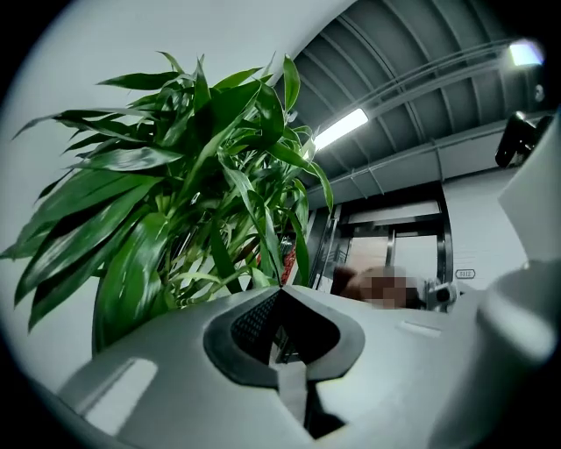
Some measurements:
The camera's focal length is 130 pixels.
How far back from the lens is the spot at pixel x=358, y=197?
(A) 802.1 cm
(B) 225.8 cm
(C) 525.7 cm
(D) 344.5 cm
B
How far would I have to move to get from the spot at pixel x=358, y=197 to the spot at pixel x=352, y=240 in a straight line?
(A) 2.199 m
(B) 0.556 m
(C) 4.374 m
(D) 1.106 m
D
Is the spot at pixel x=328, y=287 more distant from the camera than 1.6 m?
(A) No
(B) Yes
B
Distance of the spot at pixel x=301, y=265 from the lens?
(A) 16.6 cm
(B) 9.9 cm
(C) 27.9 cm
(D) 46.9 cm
C
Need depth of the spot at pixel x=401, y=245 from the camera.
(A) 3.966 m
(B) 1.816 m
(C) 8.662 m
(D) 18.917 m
B
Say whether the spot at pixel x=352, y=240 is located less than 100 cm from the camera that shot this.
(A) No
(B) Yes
A
